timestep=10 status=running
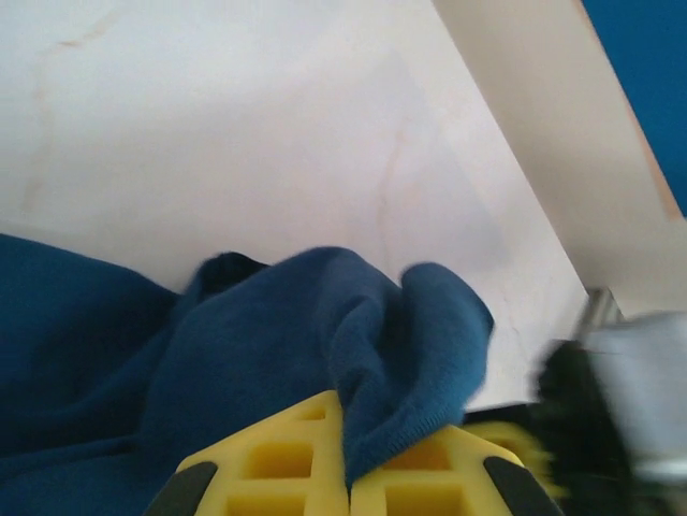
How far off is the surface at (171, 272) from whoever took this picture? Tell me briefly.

Its depth is about 10.2 inches.

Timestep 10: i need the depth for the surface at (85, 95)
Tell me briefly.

It's roughly 10.0 inches from the lens.

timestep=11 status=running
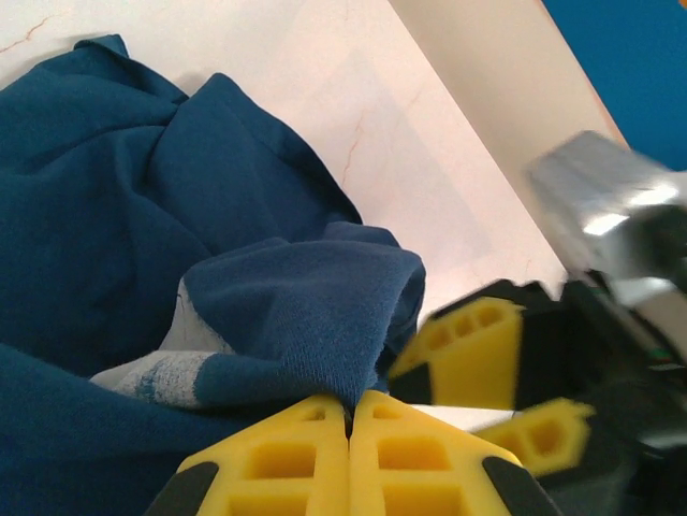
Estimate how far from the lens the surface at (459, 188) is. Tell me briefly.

Looks like 19.6 inches.

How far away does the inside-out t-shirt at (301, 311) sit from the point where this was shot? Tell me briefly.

The depth is 4.1 inches.

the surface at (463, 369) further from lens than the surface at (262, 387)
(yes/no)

Yes.

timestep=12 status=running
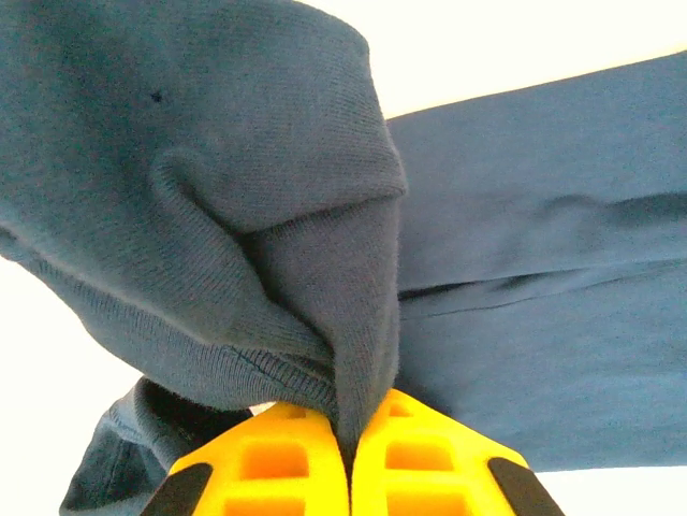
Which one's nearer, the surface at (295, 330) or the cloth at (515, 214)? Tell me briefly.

It's the surface at (295, 330).

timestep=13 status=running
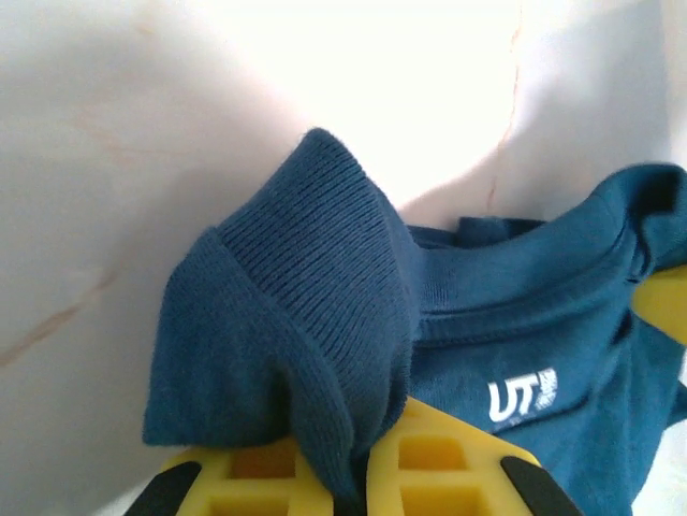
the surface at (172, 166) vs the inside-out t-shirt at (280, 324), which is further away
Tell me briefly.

The surface at (172, 166) lies farther out.

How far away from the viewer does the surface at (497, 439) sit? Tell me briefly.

Looks like 2.7 inches.

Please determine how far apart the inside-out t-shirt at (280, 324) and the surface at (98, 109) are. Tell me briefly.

Around 2.1 inches.

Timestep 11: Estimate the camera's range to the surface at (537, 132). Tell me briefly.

Somewhere near 23.2 inches.

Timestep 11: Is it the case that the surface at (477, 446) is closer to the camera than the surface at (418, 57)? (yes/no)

Yes.

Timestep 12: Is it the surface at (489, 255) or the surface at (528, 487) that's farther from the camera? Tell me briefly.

My answer is the surface at (489, 255).

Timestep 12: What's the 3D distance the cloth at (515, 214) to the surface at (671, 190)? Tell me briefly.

Straight line: 2.7 inches.

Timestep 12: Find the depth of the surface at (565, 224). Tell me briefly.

Somewhere near 8.4 inches.

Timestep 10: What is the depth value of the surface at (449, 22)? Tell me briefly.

That's 23.8 inches.

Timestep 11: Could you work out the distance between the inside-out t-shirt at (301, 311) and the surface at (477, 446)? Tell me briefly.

My estimate is 2.1 inches.

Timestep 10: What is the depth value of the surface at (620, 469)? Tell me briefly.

It's 5.5 inches away.

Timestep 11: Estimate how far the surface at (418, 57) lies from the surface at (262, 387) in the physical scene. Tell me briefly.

roughly 21.1 inches

